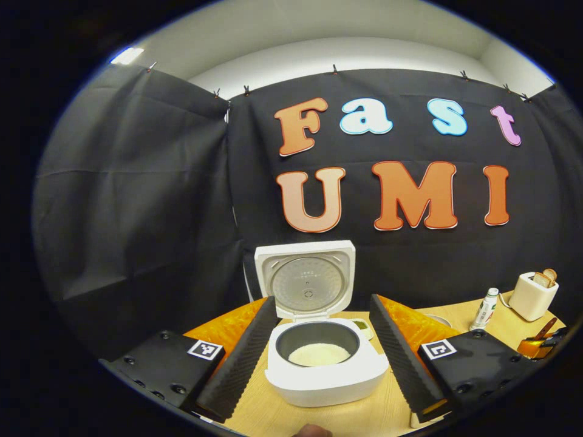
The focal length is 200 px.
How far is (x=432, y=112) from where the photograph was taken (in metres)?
0.535

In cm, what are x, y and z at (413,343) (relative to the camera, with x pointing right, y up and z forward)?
(5.7, -7.1, 6.2)

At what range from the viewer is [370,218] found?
2.350 feet

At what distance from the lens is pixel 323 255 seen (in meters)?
0.432

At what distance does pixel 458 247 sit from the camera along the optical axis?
535 mm

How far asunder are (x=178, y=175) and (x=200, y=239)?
326mm

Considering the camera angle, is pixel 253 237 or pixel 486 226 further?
pixel 253 237

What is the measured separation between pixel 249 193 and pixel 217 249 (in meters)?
0.358

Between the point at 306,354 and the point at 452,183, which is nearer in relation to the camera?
the point at 306,354

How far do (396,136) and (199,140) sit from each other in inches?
35.38

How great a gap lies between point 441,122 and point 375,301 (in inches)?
33.63

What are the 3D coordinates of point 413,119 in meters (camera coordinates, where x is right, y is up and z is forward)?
(0.485, 0.473, 0.585)

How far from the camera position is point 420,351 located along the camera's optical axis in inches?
2.06

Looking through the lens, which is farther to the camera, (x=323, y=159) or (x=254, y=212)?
(x=254, y=212)

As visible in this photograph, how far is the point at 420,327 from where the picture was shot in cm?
7.5

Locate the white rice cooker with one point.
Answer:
[325,372]

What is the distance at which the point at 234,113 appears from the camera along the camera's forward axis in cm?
98.0

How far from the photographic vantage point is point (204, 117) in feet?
2.778
